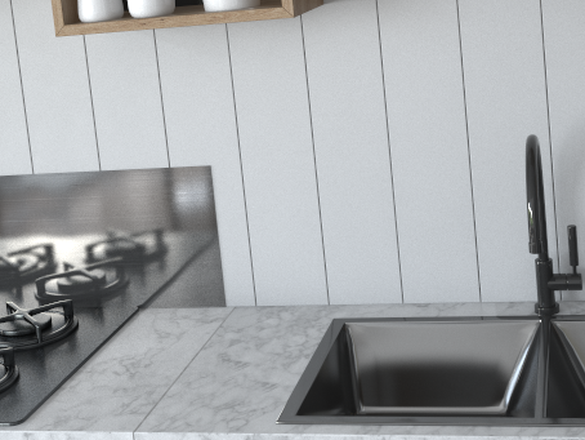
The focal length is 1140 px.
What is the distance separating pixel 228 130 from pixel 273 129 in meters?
0.09

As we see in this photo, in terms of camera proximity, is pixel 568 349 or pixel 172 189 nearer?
pixel 568 349

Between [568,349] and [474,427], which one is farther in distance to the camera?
[568,349]

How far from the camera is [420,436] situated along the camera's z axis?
174cm

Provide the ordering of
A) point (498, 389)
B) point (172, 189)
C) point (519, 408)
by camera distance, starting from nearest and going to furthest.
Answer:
point (519, 408)
point (498, 389)
point (172, 189)

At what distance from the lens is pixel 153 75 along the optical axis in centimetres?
229

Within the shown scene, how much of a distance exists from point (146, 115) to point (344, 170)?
0.42m

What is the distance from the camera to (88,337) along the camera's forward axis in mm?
2280

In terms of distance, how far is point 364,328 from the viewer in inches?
87.0

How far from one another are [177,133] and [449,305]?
25.2 inches

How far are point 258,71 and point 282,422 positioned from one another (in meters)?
0.73

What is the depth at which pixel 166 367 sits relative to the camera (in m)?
2.10

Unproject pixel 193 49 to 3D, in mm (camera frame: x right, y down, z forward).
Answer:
(-197, -339, 2253)

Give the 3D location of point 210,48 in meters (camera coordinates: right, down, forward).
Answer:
(-0.16, -0.34, 2.24)

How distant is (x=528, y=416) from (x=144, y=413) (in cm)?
62

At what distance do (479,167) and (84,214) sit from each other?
830mm

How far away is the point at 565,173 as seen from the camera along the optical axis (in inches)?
84.6

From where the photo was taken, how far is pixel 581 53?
208 cm

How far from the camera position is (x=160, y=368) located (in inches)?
82.7

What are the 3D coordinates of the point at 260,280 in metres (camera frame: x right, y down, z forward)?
(-0.06, 0.12, 2.35)

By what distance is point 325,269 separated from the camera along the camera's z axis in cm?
232

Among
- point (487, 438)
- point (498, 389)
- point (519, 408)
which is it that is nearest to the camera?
point (487, 438)
